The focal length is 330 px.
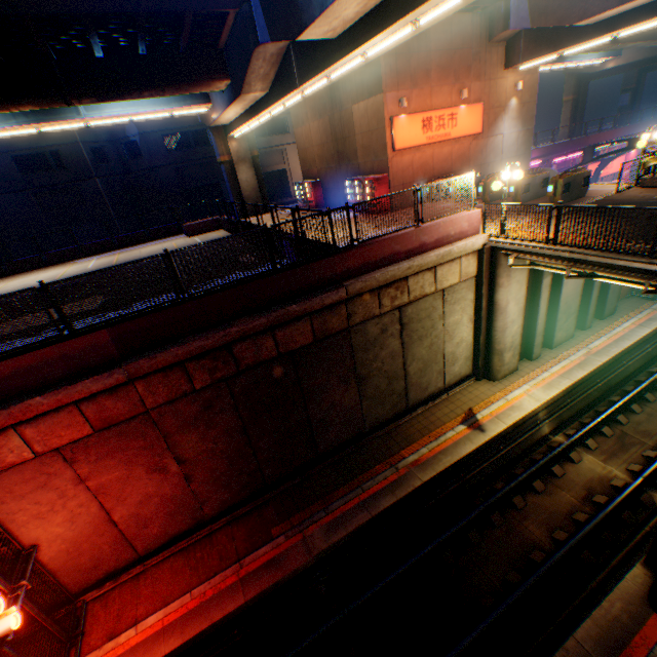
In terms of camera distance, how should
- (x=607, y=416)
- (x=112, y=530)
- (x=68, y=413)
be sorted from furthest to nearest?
(x=607, y=416)
(x=112, y=530)
(x=68, y=413)

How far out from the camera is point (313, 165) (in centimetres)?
2573

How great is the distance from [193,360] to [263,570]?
6149mm

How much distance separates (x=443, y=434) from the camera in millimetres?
12156

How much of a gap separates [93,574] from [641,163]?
25072 millimetres

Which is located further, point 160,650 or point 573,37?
point 573,37

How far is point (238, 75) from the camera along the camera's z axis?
1535 centimetres

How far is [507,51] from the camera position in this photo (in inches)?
750

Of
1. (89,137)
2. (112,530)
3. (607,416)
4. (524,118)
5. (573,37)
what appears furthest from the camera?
(89,137)

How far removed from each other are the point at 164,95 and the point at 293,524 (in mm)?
20528

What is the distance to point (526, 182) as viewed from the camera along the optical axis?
1495 cm

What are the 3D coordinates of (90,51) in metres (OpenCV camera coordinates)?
(-10.05, -11.71, 13.90)

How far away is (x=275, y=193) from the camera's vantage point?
1694 inches

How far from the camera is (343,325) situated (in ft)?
33.9

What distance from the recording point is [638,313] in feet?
55.2

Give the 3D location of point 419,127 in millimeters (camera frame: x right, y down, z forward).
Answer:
(5008, -11064, 18109)

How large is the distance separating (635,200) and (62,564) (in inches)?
875

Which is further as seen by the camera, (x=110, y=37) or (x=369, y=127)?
(x=369, y=127)

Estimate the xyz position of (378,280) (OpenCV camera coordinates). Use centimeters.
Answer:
(154, -147, 1015)

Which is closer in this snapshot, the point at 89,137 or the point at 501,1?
the point at 501,1

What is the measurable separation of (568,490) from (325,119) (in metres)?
23.7

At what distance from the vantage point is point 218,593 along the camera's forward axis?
880 cm

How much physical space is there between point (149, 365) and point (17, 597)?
568 cm
